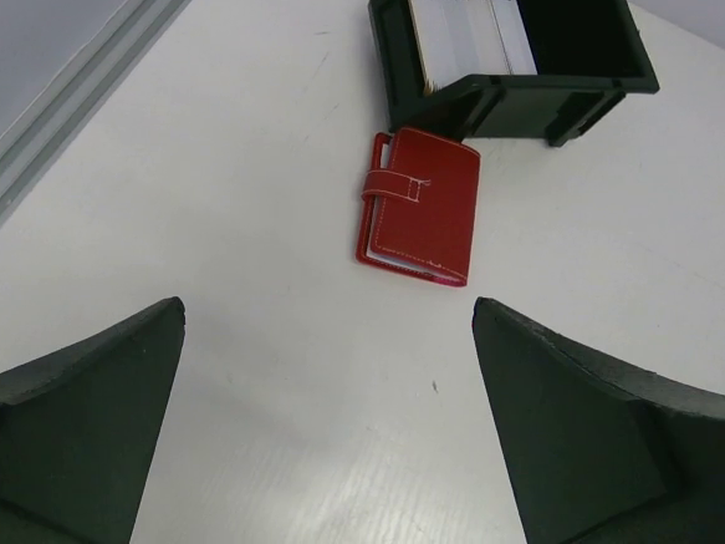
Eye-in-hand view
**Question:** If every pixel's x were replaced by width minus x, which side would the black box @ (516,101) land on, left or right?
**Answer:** left

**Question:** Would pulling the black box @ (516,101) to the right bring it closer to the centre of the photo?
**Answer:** no

